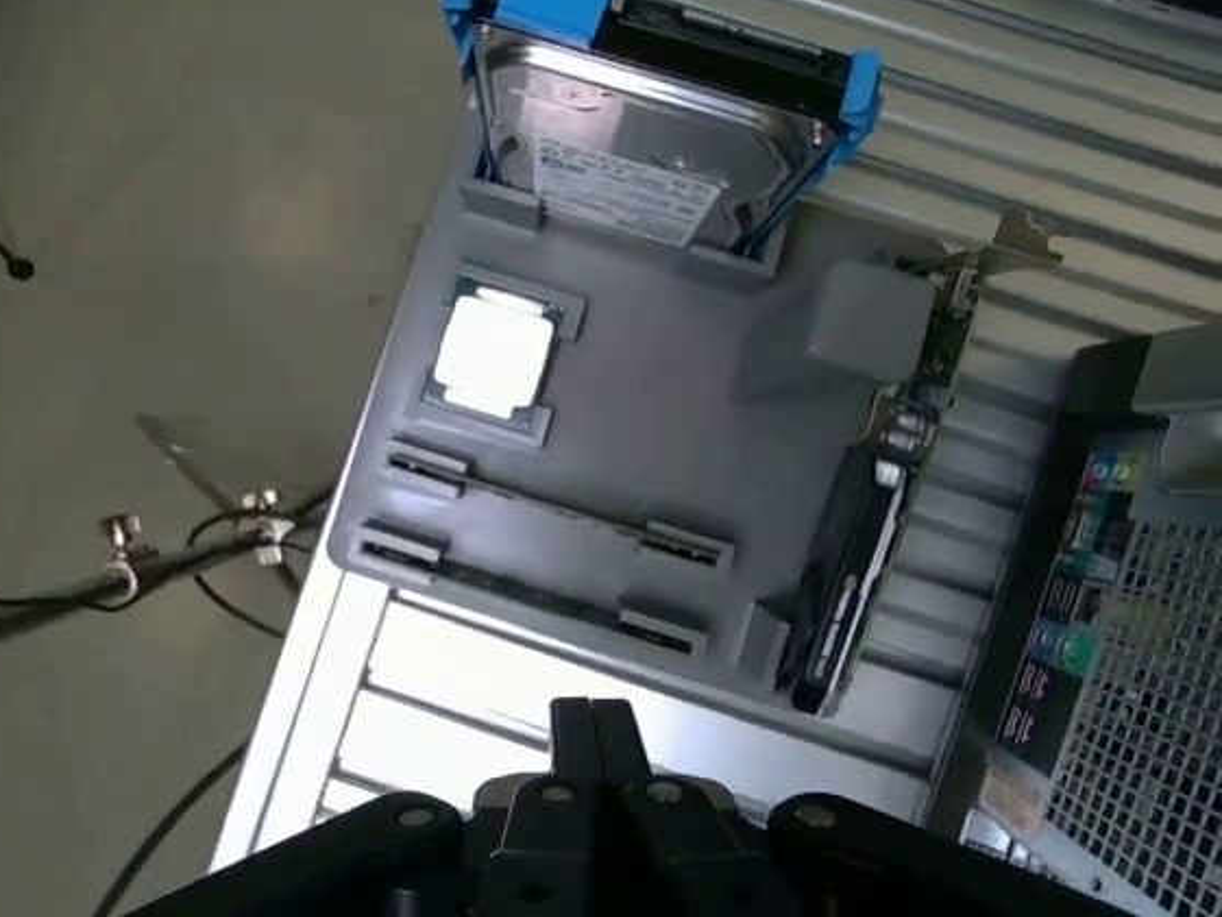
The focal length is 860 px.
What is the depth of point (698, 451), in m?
0.359
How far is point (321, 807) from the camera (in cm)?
36.5
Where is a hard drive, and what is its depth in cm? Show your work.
Pixel: (658, 123)
Edge pixels: (462, 58), (829, 168)
Size in pixels = sqrt((829 - 462)**2 + (168 - 58)**2) = 383 px
Physical size ~ 10.8 cm
Depth = focal length * physical size / size in pixels = 860 * 10.8 / 383 = 24.3 cm
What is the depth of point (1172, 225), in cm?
36.4
